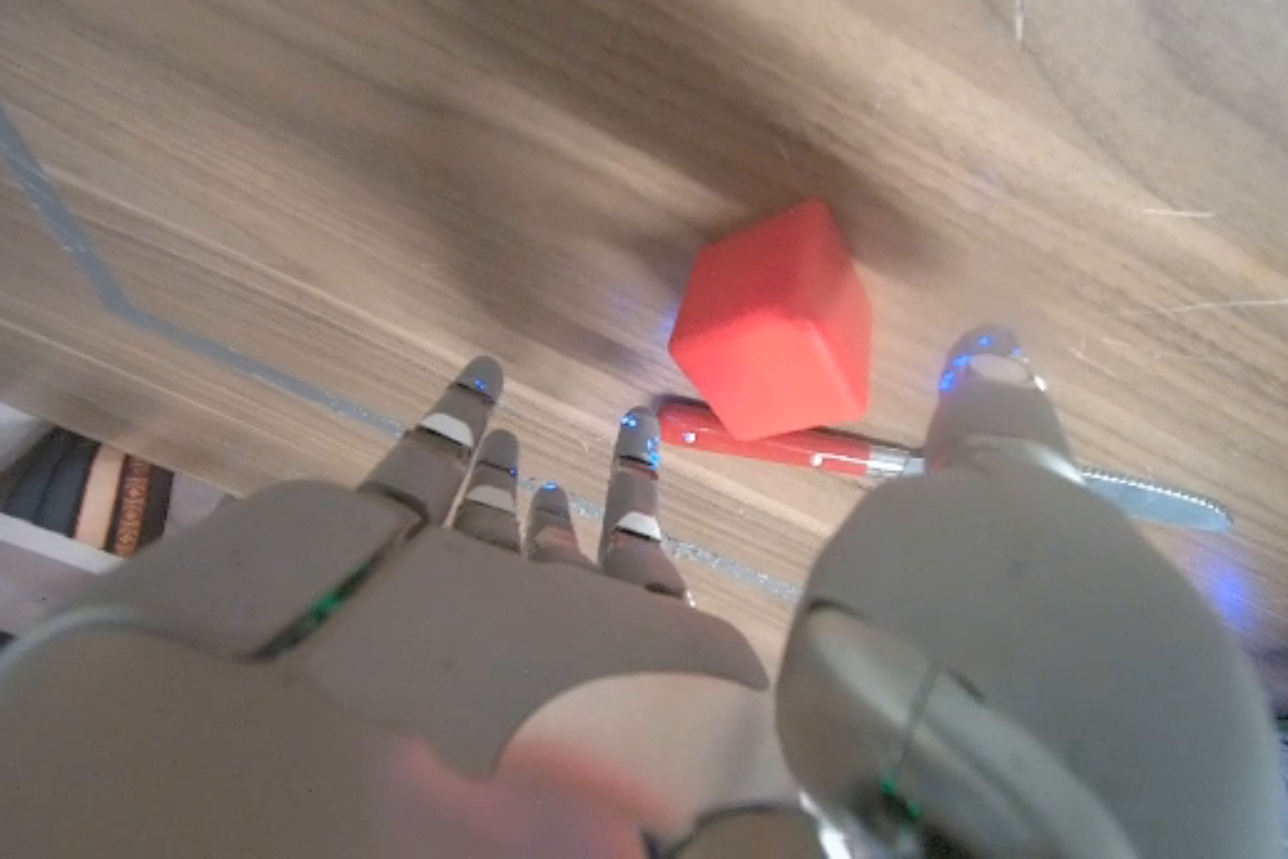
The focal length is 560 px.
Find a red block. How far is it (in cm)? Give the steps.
Location: (768, 347)
Edges: (730, 238), (814, 424)
Apparent size = sqrt((814 - 730)^2 + (424 - 238)^2) = 204 px
Real size: about 5.2 cm
Depth = focal length * real size / apparent size = 560 * 5.2 / 204 = 14.3 cm
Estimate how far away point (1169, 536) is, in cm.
21.5
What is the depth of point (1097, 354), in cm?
16.3
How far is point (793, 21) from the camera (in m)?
0.121
